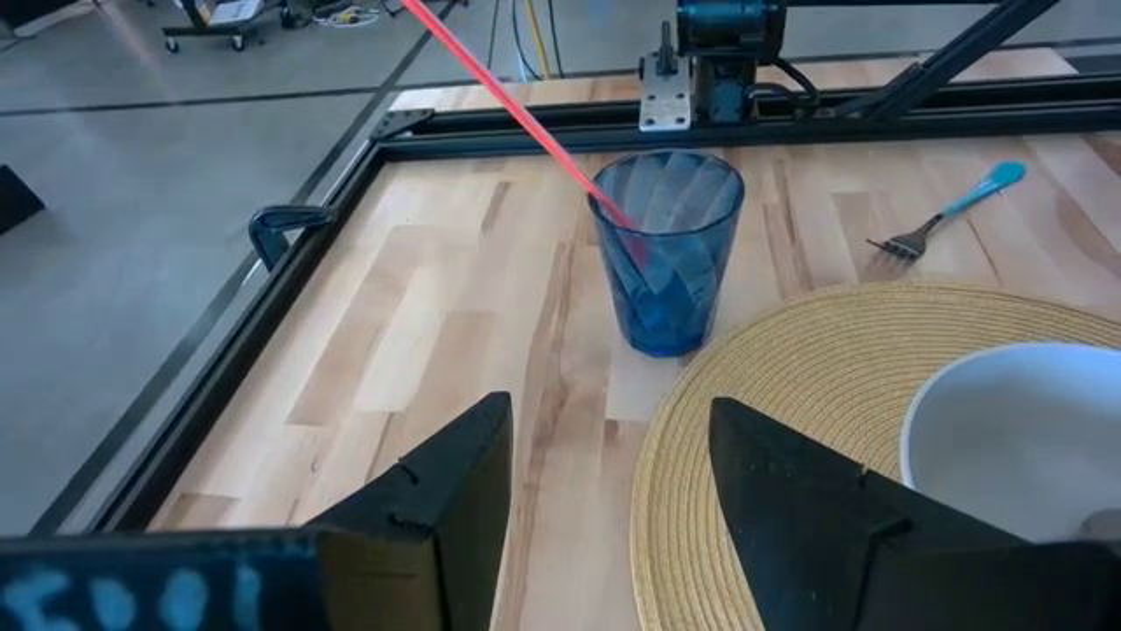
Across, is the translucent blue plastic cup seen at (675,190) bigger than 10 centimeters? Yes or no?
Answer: no
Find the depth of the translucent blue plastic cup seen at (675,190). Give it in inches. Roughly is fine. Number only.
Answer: 14
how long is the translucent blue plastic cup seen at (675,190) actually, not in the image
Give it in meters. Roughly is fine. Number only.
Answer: 0.13
